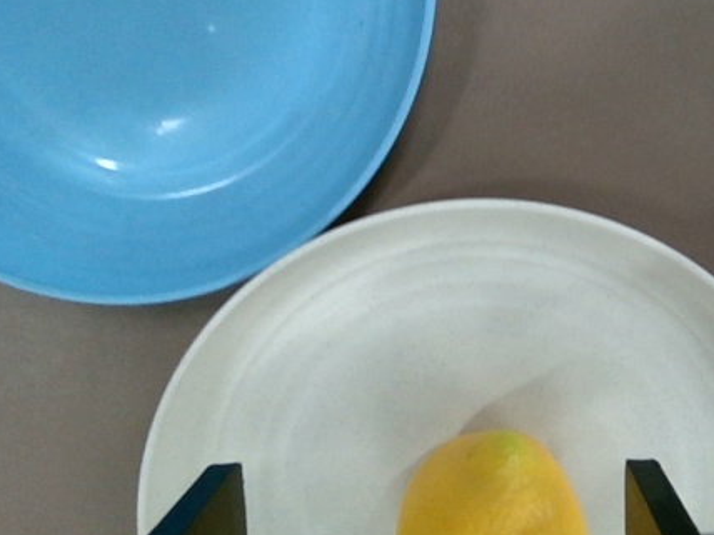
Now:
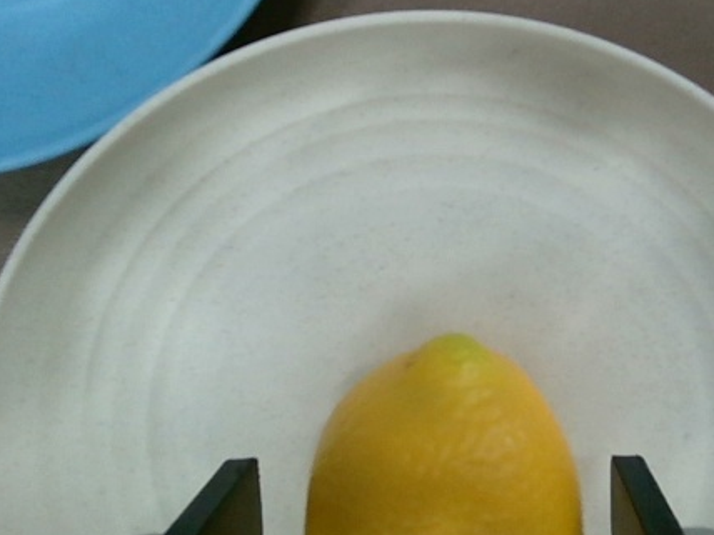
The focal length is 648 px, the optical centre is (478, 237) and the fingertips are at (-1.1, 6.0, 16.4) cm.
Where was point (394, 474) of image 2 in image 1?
out of view
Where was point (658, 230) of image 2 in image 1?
[655, 343]
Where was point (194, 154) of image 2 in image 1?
[307, 282]
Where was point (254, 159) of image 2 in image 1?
[350, 283]
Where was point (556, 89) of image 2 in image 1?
[581, 244]
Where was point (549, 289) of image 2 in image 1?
[570, 382]
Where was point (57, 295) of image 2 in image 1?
[205, 383]
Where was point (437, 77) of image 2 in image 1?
[492, 231]
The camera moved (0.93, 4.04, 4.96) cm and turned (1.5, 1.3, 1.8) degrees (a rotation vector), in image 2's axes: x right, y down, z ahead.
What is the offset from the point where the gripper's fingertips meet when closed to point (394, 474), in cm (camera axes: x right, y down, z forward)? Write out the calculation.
In image 1: out of view, so can't triangulate
Depth by eye ≈ 12.8 cm
Right of the camera = (x - centre x) * depth / focal length = (394 - 478) * 12.8 / 648 = -1.7 cm
Down from the camera = (y - centre y) * depth / focal length = (474 - 237) * 12.8 / 648 = 4.7 cm
From the fingertips = (right, down, depth) - fingertips = (-1.7, 4.7, 12.8) - (-1.1, 6.0, 16.4) = (-0.6, -1.3, -3.6) cm
Between the fingers? maybe
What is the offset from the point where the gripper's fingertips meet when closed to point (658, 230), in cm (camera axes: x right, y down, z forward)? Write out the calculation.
In image 1: (655, 343)
Lens distortion: small
Corrected for the turn = (655, 343) rotated by (-1.5, -1.3, -1.8) degrees = (644, 354)
Shift in y = 354 - 230 = 124 px
Pixels from centre = 354 - 237 = 117 px
Depth = (focal length * move down - pixels from centre * move ahead) / shift = (648 * 4.04 - 117 * 4.96) / 124 = (2617.92 - 580.32) / 124 = 2037.6 / 124 = 16.4 cm
Right of the camera = (x - centre x) * depth / focal length = (658 - 478) * 16.4 / 648 = 4.6 cm
Down from the camera = (y - centre y) * depth / focal length = (230 - 237) * 16.4 / 648 = -0.2 cm
From the fingertips = (right, down, depth) - fingertips = (4.6, -0.2, 16.4) - (-1.1, 6.0, 16.4) = (5.7, -6.2, 0.0) cm
Between the fingers? no
